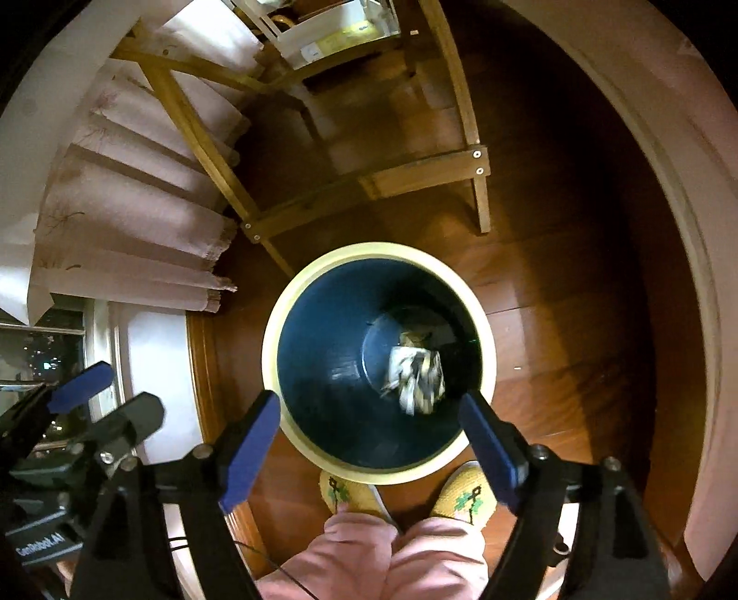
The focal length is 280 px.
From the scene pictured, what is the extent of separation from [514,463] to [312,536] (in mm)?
713

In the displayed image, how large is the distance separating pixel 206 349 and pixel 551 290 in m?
0.772

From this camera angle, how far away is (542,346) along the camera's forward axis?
1.389 feet

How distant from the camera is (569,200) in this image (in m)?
0.412

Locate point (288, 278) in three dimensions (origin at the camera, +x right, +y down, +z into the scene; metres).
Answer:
(-0.173, -0.082, 0.577)

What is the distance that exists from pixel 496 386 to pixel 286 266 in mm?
453

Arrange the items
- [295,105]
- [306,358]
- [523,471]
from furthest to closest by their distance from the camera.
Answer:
[295,105]
[306,358]
[523,471]

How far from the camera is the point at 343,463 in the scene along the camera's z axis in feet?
0.875

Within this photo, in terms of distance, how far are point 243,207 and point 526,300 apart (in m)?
0.511

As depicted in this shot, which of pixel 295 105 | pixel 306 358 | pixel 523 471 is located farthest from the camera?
pixel 295 105

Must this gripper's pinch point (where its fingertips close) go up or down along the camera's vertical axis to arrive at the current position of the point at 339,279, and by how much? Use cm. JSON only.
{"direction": "up", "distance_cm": 8.0}

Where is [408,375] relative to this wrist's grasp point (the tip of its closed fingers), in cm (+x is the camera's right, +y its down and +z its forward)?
(5.7, 5.1, 29.0)

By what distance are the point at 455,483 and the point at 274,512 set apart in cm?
47.7

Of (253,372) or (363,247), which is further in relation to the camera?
(253,372)

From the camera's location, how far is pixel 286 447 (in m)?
0.565

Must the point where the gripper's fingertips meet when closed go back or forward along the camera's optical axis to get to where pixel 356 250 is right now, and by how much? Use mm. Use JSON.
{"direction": "forward", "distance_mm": 149}

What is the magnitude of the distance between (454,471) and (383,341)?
28.2 centimetres

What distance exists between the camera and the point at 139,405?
84mm

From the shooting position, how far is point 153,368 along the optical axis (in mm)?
474

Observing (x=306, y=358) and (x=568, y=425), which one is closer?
(x=306, y=358)

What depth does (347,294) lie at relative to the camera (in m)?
0.372

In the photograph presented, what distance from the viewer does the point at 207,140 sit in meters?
0.328

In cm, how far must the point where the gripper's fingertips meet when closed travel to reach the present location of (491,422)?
5.9

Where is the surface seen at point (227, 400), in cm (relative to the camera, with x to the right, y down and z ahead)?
(-35.4, 20.8, 61.6)

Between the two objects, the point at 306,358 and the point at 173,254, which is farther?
the point at 173,254

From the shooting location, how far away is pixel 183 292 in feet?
1.549

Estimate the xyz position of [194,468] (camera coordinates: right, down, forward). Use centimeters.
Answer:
(-5.3, 4.6, 6.4)
